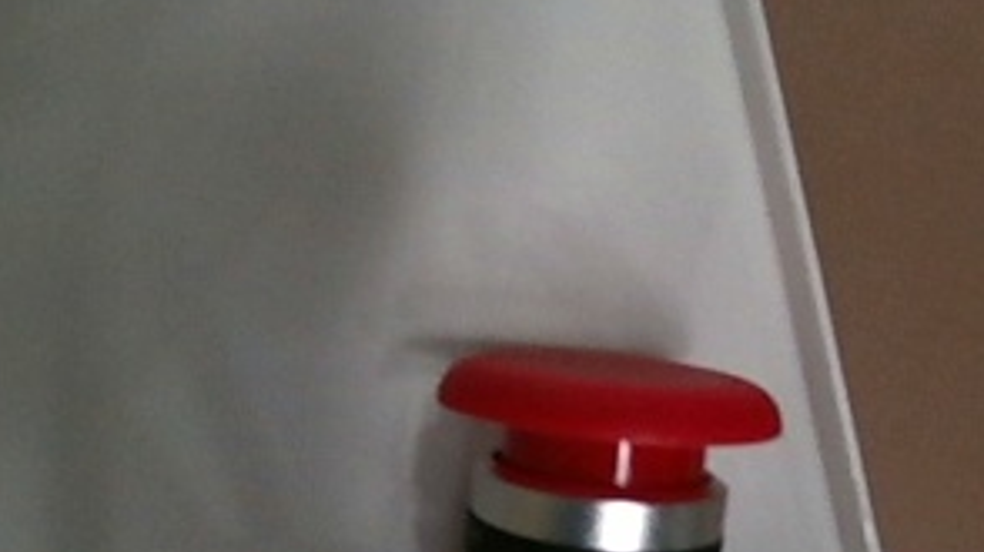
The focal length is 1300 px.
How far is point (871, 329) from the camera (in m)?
0.33
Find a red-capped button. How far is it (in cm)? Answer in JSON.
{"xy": [600, 423], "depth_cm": 13.9}
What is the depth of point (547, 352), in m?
0.17
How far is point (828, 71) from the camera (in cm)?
31.7
